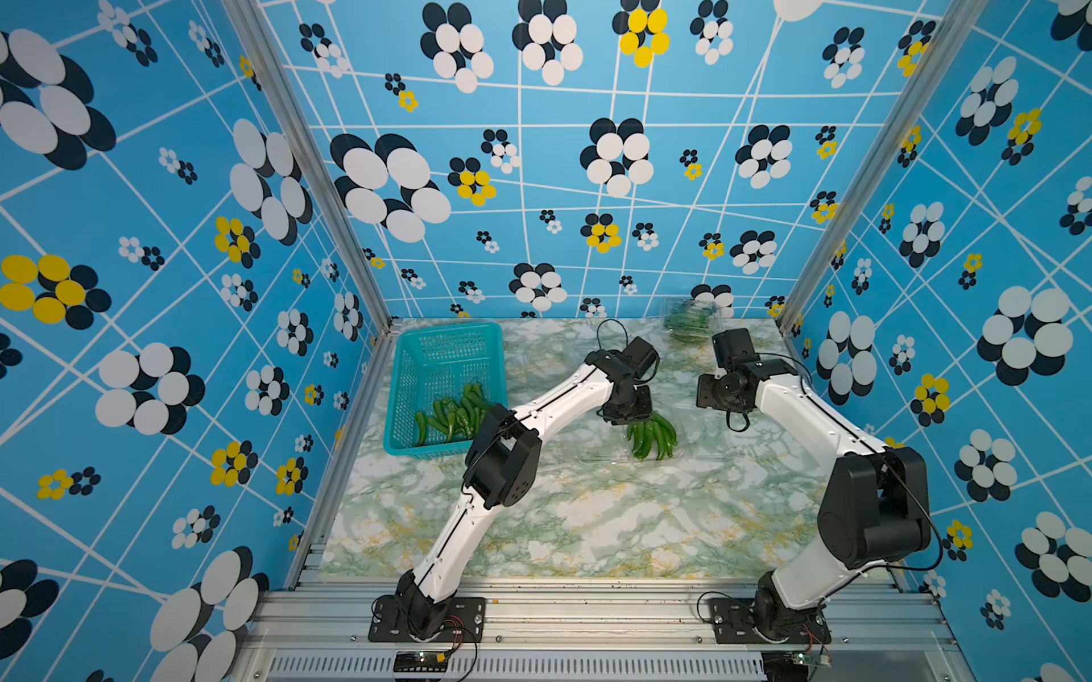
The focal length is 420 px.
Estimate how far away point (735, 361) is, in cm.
71.5
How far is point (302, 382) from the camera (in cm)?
88.7
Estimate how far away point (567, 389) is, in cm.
65.1
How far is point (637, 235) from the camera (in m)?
1.055
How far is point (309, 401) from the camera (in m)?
0.909
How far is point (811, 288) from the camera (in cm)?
113.2
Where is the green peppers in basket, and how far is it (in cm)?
(460, 416), 96.9 cm
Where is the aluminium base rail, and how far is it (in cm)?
(540, 627), 75.0 cm
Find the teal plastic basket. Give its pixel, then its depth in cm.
(443, 375), 111.2 cm
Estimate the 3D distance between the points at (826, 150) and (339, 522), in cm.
129.4
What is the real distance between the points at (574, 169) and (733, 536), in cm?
84.5
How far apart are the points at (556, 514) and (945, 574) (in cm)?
71.6
